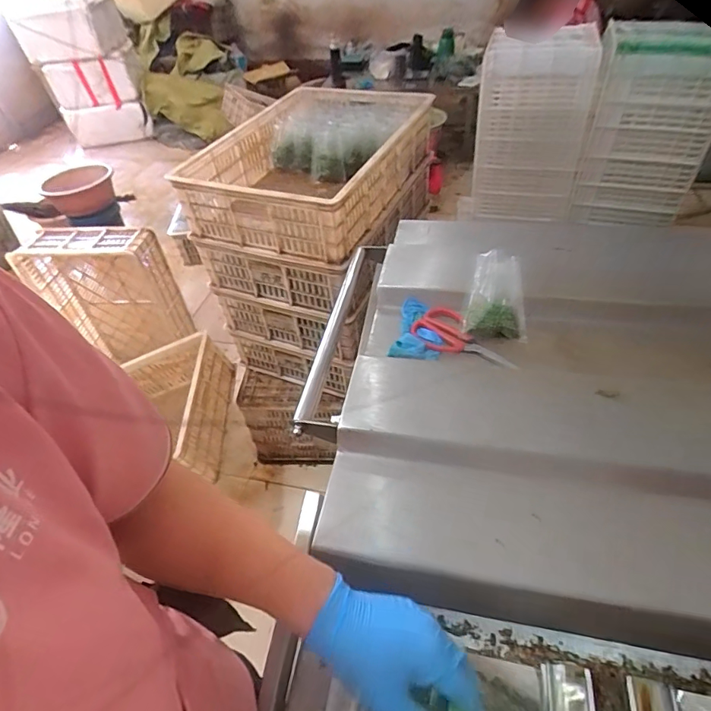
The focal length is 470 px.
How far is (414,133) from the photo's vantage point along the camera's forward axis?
4.408 ft

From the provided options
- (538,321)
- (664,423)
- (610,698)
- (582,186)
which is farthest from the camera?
(582,186)

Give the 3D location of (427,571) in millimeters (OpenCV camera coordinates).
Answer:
(78, 236, 511)

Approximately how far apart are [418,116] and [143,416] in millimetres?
1261

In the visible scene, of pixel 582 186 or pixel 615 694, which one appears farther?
pixel 582 186

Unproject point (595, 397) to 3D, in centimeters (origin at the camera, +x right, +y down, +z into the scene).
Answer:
(29.9, 5.3, 58.5)

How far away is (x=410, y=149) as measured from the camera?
4.435 ft

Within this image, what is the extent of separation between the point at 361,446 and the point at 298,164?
44.18 inches

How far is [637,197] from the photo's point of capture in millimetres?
1486

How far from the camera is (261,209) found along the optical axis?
3.517ft

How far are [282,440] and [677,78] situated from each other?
154.4 centimetres

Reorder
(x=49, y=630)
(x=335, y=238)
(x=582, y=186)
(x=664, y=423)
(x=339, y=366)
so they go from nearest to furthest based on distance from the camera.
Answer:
1. (x=49, y=630)
2. (x=664, y=423)
3. (x=335, y=238)
4. (x=339, y=366)
5. (x=582, y=186)

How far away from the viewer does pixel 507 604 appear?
51.0 cm

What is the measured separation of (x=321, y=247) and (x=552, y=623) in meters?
0.842

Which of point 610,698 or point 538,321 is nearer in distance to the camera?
point 610,698

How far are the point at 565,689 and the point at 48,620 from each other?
489 mm

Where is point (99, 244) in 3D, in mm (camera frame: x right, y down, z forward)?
(-956, -415, 1747)

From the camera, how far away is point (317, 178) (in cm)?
142.1

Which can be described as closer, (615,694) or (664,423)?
(615,694)

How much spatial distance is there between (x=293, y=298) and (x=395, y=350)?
2.046ft

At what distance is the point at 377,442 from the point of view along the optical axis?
581mm

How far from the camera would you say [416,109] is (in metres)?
1.344

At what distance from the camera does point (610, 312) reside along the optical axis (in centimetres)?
74.0
